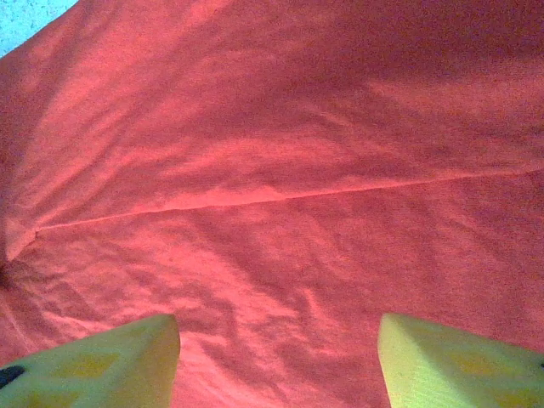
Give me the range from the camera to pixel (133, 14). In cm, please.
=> 19.3 centimetres
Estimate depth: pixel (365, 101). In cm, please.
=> 14.8 centimetres
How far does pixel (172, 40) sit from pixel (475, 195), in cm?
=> 17.2 centimetres
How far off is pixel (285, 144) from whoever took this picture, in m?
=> 0.167 metres
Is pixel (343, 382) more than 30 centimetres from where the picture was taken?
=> no
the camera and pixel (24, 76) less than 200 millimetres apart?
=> no
